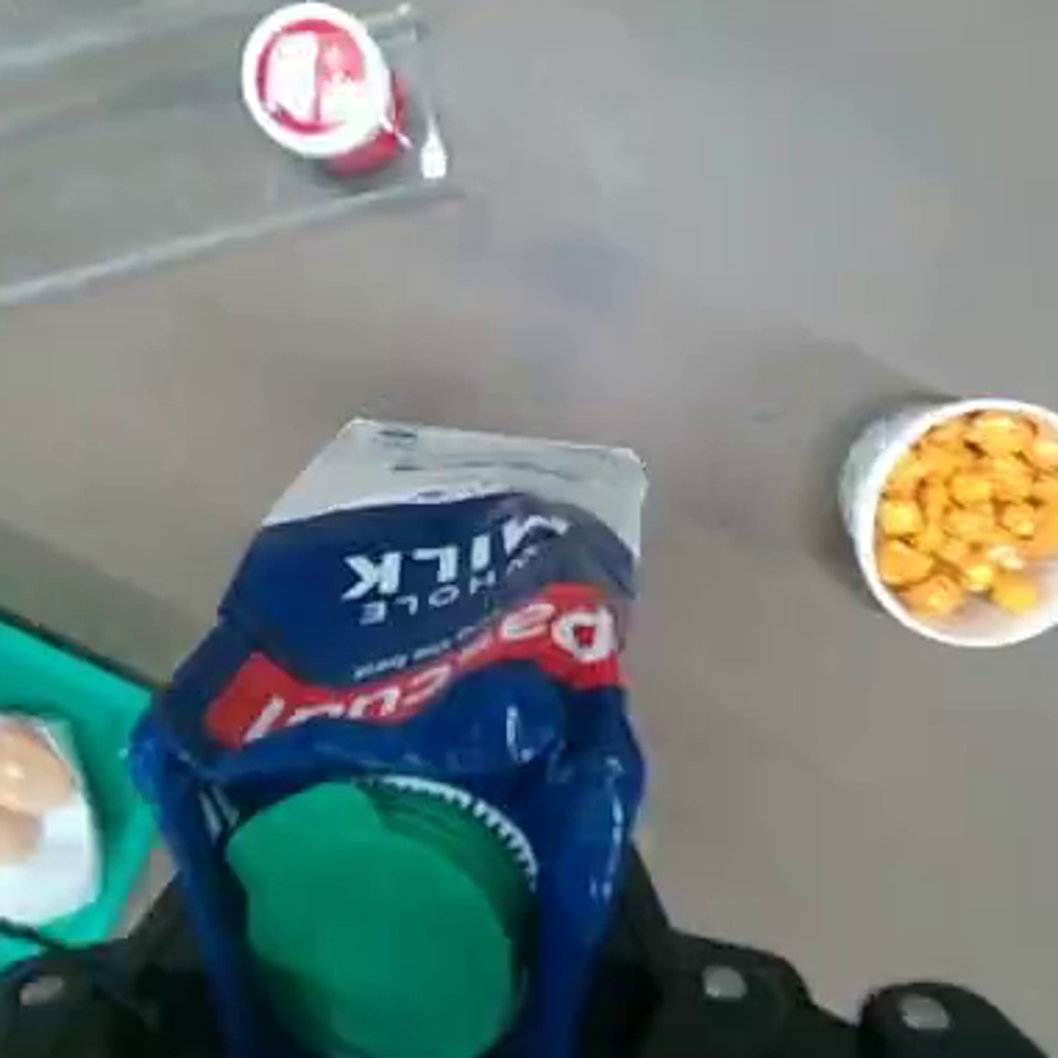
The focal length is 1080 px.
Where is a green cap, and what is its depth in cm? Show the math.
Location: (388, 895)
Opposite edges: (249, 931), (522, 931)
Apparent span = 522 - 249 = 273 px
Actual span ≈ 2.7 cm
Depth = focal length * actual span / apparent span = 1080 * 2.7 / 273 = 10.7 cm
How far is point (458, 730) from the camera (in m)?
0.100
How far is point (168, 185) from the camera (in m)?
0.535
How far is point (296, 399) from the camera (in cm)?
55.8
